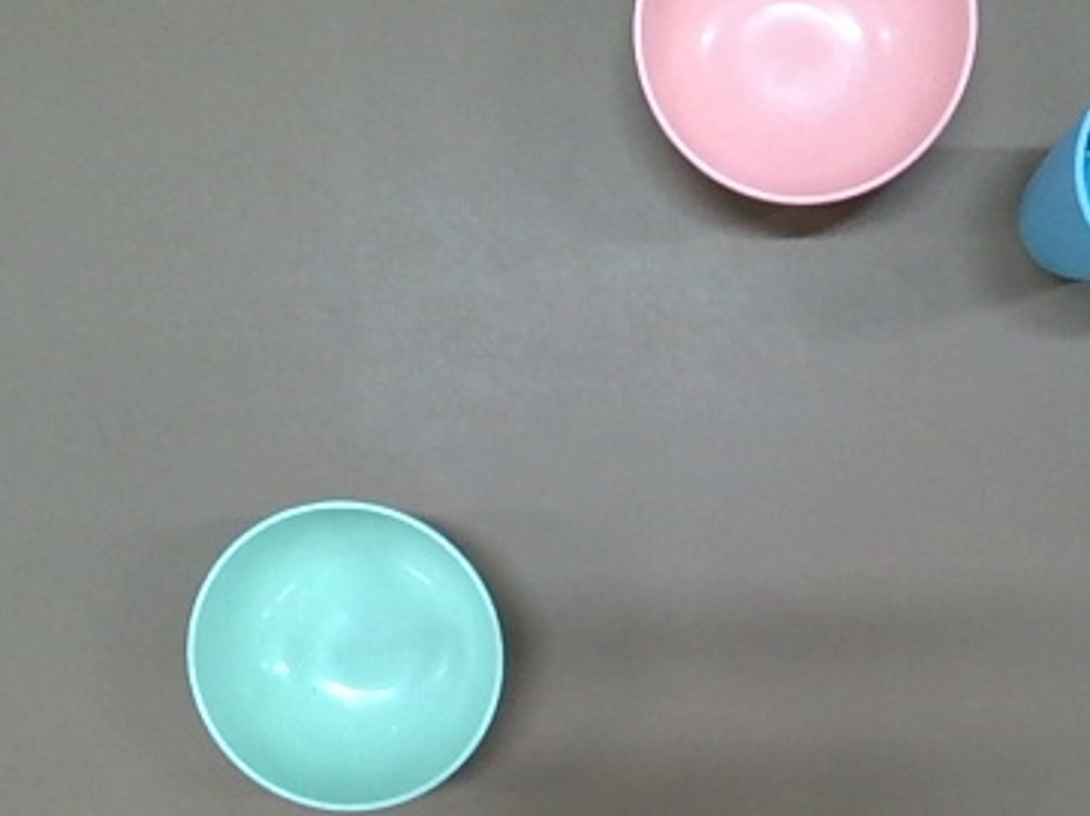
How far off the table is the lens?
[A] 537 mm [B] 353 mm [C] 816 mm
A
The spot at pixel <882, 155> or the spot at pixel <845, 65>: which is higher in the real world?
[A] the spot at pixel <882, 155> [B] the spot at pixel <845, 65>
A
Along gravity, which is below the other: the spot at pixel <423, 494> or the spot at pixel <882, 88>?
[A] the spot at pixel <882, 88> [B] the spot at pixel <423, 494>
B
